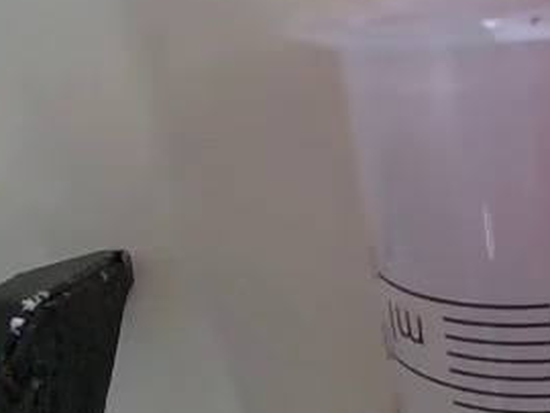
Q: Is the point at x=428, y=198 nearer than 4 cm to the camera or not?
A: No
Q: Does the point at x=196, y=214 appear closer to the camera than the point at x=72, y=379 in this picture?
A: No
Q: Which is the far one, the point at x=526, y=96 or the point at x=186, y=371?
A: point at x=186, y=371
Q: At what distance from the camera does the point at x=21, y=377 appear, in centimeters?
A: 7
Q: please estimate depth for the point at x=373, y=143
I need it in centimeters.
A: 8
